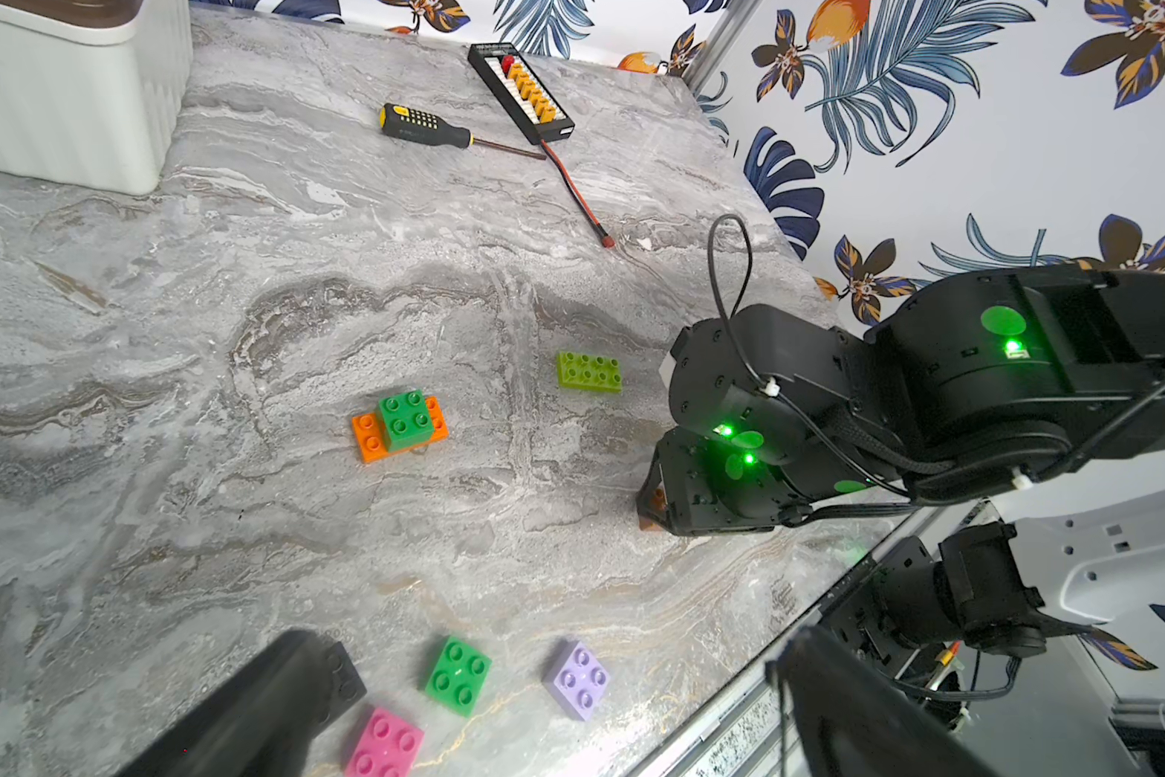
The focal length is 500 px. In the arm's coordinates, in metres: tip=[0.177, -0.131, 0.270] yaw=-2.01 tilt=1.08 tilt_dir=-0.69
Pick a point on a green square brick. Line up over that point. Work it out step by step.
Green square brick: pixel (461, 670)
Spot straight below the gripper: (371, 693)
Gap right in the image ~ 0.049 m
Gap up in the image ~ 0.012 m
Image right, in the arm's axes = (cos(yaw), sin(yaw)) = (cos(-2.01), sin(-2.01)) = (-0.425, -0.905)
Image up, in the arm's axes = (-sin(yaw), cos(yaw)) = (0.905, -0.425)
Move = gap right * image right + gap up * image up = 0.049 * (-0.425, -0.905) + 0.012 * (0.905, -0.425) = (-0.010, -0.049) m
Target = tip + move = (0.177, -0.131) + (-0.010, -0.049) = (0.167, -0.180) m
Length of the move = sqrt((-0.010)**2 + (-0.049)**2) = 0.050 m
Lined up to begin with (within 0.02 m)? 0.050 >= 0.02, so no
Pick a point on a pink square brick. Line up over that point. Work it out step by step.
Pink square brick: pixel (391, 741)
Spot straight below the gripper: (371, 693)
Gap right in the image ~ 0.012 m
Gap up in the image ~ -0.022 m
Image right, in the arm's axes = (cos(yaw), sin(yaw)) = (cos(-2.01), sin(-2.01)) = (-0.425, -0.905)
Image up, in the arm's axes = (-sin(yaw), cos(yaw)) = (0.905, -0.425)
Move = gap right * image right + gap up * image up = 0.012 * (-0.425, -0.905) + (-0.022) * (0.905, -0.425) = (-0.025, -0.002) m
Target = tip + move = (0.177, -0.131) + (-0.025, -0.002) = (0.152, -0.133) m
Length of the move = sqrt((-0.025)**2 + (-0.002)**2) = 0.025 m
Lined up to begin with (within 0.02 m)? 0.025 >= 0.02, so no
